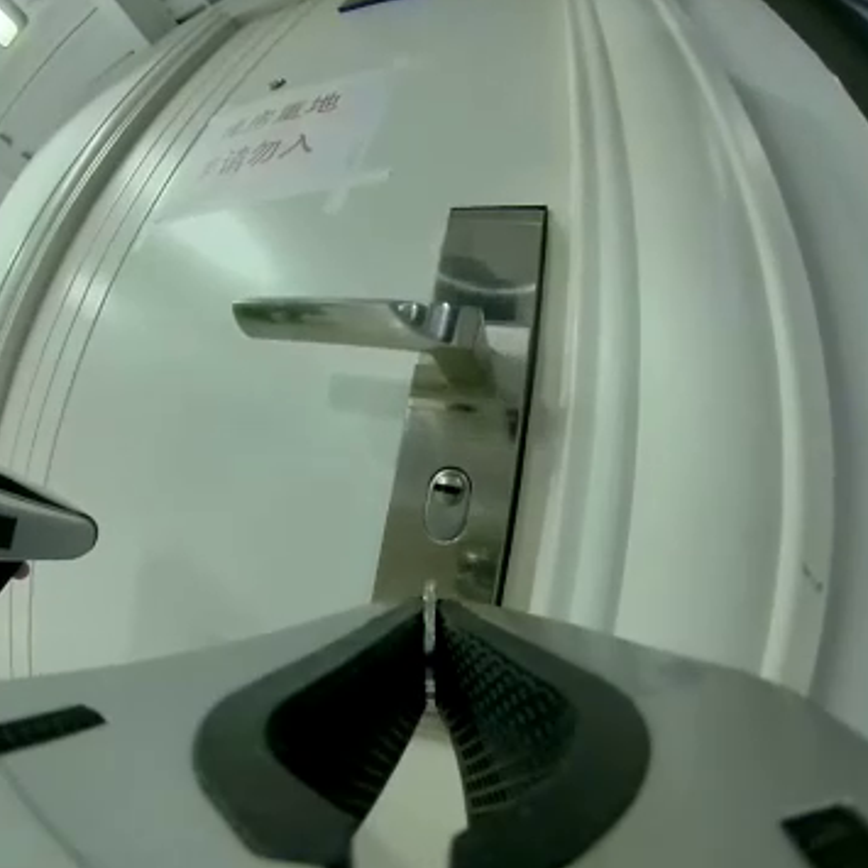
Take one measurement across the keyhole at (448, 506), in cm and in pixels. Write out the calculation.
Actual size ≈ 4.0 cm
Edge pixels: (448, 468), (448, 544)
Size in pixels = 544 - 468 = 76 px
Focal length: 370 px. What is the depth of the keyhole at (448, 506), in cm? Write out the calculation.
Depth = focal length × actual size / size in pixels = 370 × 4.0 / 76 = 19.5 cm
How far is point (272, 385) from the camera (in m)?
0.25
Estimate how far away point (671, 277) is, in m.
0.16
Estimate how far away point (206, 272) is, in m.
0.31
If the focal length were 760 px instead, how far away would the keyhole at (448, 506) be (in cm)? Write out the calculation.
Depth = focal length × actual size / size in pixels = 760 × 4.0 / 76 = 40.0 cm
